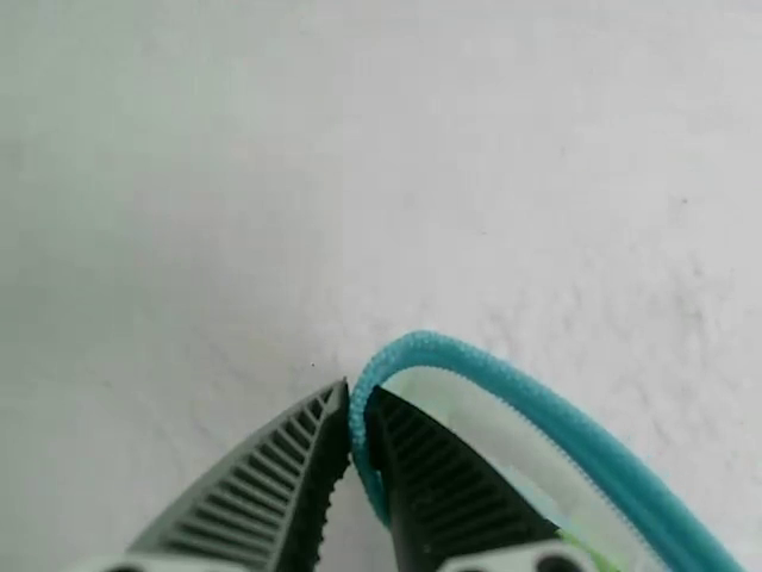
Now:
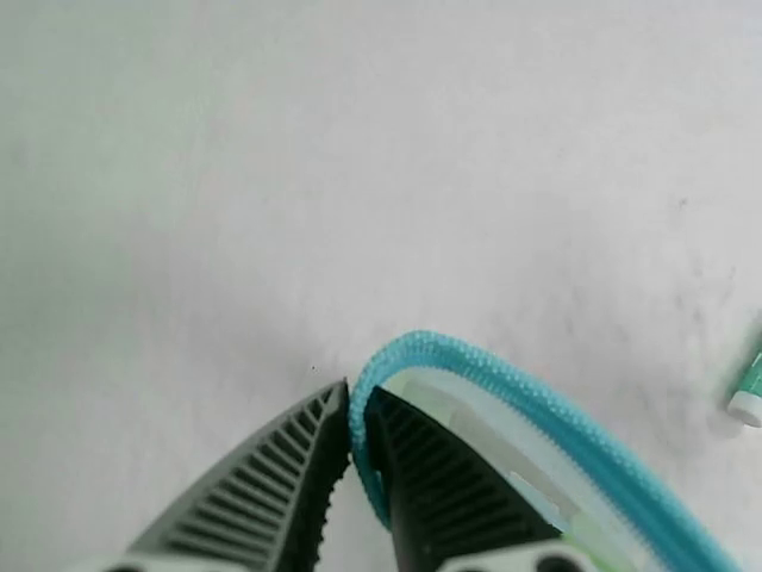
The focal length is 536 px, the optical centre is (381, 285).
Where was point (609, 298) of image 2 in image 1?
[607, 296]
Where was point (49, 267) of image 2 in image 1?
[48, 266]
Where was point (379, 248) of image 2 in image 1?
[378, 246]
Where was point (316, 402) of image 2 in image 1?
on the gripper
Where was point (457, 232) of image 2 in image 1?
[456, 231]
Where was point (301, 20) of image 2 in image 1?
[300, 19]
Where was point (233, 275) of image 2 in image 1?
[233, 274]
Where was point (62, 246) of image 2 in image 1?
[61, 244]
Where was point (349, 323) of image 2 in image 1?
[348, 321]
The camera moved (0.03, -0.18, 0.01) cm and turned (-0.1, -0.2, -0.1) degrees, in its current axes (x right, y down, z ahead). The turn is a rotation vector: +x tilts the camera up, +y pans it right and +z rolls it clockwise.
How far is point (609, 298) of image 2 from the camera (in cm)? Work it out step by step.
Match in image 1: (607, 296)
Lens distortion: small
With the camera's turn undone = (607, 296) rotated by (0.1, 0.2, 0.1) degrees = (609, 295)
Parallax in y = 295 - 298 = -3 px, too small to triangulate
Depth by eye ≈ 31.9 cm
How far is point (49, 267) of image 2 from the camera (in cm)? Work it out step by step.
Match in image 1: (48, 266)
Lens distortion: small
With the camera's turn undone = (48, 266) rotated by (0.1, 0.2, 0.1) degrees = (51, 265)
Parallax in x = 51 - 49 = 2 px, too small to triangulate
Depth by eye ≈ 31.0 cm
